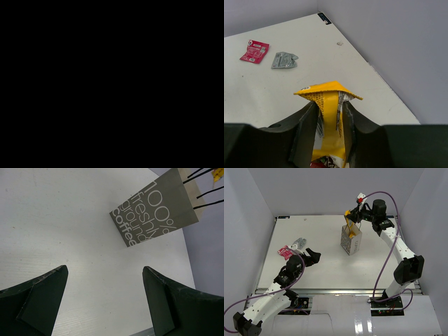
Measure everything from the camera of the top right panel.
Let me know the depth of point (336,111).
About 12.9 cm.
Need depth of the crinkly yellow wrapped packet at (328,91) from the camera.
About 12.4 cm.
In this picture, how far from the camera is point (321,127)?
About 13.7 cm.
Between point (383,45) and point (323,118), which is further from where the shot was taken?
Point (383,45).
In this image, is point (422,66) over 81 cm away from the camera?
No.
